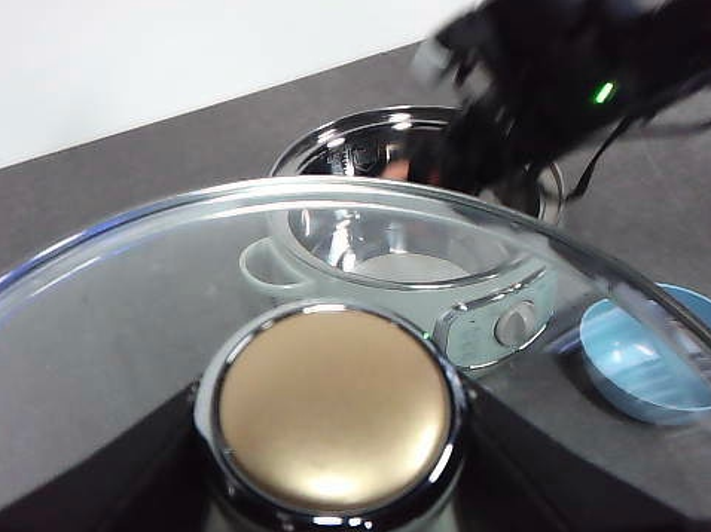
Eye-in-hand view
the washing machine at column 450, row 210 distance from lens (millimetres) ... no washing machine in this image
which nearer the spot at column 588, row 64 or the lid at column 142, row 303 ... lid at column 142, row 303
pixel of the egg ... not in view
